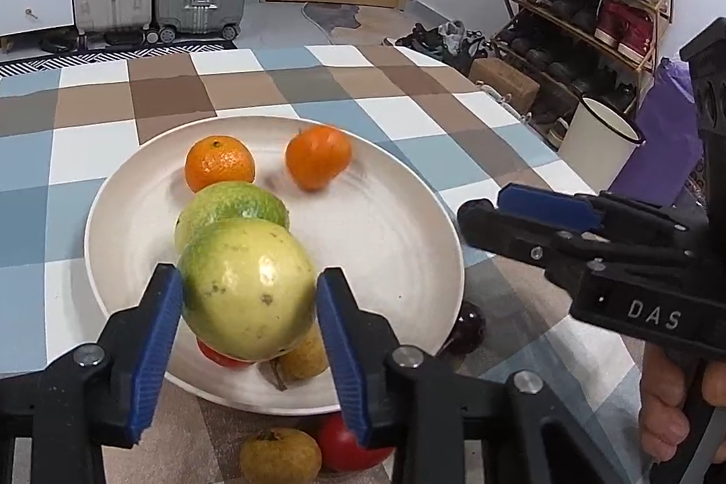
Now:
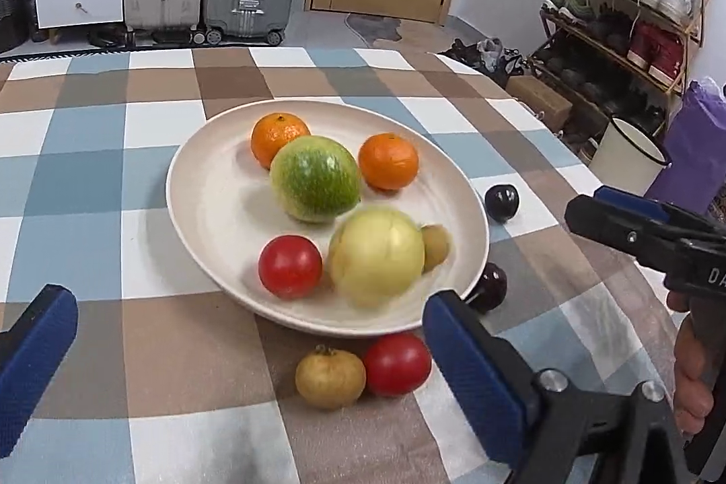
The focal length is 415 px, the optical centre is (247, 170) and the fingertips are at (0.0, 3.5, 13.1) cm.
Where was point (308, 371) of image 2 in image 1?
[255, 451]
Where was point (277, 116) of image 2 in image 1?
[212, 140]
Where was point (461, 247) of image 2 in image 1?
[430, 283]
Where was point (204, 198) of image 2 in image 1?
[131, 246]
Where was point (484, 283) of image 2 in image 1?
[460, 326]
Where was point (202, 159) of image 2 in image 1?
[127, 200]
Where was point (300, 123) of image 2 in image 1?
[239, 147]
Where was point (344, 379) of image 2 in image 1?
[297, 458]
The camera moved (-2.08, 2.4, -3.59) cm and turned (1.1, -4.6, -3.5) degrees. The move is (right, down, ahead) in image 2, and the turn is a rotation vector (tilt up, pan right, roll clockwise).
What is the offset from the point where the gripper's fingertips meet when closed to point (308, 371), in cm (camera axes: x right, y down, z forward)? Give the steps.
In image 1: (255, 451)
Lens distortion: too large to triangulate
Estimated depth ≈ 16.2 cm
Right of the camera ≈ 2.6 cm
Down from the camera ≈ 8.7 cm
Offset = (right, down, depth) − fingertips = (2.6, 8.7, 16.2) − (0.0, 3.5, 13.1) = (2.6, 5.2, 3.1) cm
Would closing now pinch that exact spot? no
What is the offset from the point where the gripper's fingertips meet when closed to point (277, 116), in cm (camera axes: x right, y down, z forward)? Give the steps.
In image 1: (212, 140)
Lens distortion: small
Corrected for the turn = (212, 140) rotated by (-1.1, 4.6, 3.5) degrees = (247, 147)
Disparity in y = 147 − 116 = 31 px
Pixels from centre = 147 − 170 = -23 px
Depth = (focal length × move down − pixels from centre × move ahead) / disparity = (415 × 2.4 − (-23) × (-3.59)) / 31 = (996 − 82.57) / 31 = 913.43 / 31 = 29.5 cm
Right of the camera = (x − centre x) × depth / focal length = (277 − 247) × 29.5 / 415 = 2.1 cm
Down from the camera = (y − centre y) × depth / focal length = (116 − 170) × 29.5 / 415 = -3.8 cm
Offset = (right, down, depth) − fingertips = (2.1, -3.8, 29.5) − (0.0, 3.5, 13.1) = (2.1, -7.3, 16.4) cm
Would closing now pinch that exact spot? no
